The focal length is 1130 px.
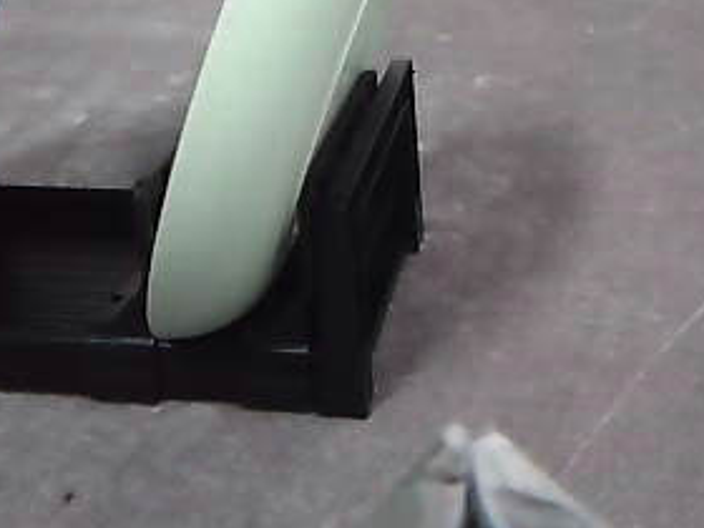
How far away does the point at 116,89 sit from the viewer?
62.5 cm

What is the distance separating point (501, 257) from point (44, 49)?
354mm

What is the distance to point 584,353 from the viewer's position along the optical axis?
1.263 feet

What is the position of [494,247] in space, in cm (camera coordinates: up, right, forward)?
(0.7, 5.7, 45.2)

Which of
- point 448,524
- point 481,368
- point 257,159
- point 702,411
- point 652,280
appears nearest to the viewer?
point 448,524

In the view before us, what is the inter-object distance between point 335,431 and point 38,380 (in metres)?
0.103

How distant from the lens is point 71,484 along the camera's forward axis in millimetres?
353

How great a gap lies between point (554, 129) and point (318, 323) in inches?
9.10

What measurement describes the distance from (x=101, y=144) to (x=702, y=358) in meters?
0.318

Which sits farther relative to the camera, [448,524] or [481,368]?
[481,368]

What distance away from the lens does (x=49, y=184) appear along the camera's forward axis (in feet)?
1.744

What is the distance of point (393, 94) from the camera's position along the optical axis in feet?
1.301

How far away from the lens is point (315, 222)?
0.336 m

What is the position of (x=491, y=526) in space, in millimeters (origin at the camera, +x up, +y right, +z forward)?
(-25, 13, 106)

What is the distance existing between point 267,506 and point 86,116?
0.316m

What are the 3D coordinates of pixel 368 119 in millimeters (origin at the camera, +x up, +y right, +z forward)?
(48, 5, 372)

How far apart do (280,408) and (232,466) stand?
2.8 centimetres

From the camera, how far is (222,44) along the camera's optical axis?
0.276 metres

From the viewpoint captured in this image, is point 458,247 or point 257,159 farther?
point 458,247

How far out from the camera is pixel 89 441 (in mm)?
370

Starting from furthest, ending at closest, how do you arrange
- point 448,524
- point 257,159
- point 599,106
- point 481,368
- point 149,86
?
1. point 149,86
2. point 599,106
3. point 481,368
4. point 257,159
5. point 448,524

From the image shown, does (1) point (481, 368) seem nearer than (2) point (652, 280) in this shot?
Yes

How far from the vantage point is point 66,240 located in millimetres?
476
